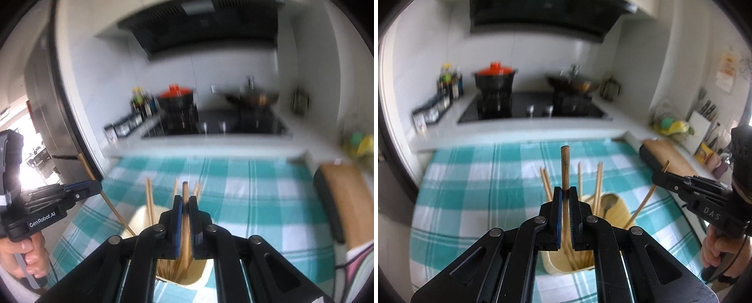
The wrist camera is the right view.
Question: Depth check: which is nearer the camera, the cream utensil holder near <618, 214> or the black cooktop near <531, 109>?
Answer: the cream utensil holder

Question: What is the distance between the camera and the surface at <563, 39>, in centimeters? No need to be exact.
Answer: 77 centimeters

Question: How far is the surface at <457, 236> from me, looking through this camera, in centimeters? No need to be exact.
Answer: 23 centimeters

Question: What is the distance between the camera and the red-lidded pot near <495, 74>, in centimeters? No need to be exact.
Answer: 54 centimeters

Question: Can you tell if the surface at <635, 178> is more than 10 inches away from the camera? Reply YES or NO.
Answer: YES

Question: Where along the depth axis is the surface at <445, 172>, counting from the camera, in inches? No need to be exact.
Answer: 14 inches

